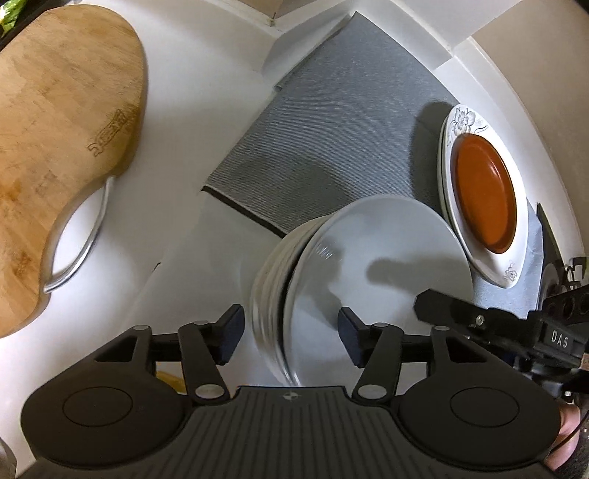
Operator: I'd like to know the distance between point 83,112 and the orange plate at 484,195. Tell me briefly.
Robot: The distance from point 83,112 to the orange plate at 484,195 is 421 millimetres.
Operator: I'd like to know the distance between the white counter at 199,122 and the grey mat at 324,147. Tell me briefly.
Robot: The distance from the white counter at 199,122 to the grey mat at 324,147 is 103 millimetres.
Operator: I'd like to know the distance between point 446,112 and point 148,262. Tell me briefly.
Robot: The distance from point 446,112 to point 148,262 is 376 millimetres.
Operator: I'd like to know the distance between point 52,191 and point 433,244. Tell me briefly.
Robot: The distance from point 52,191 to point 433,244 is 265 millimetres.
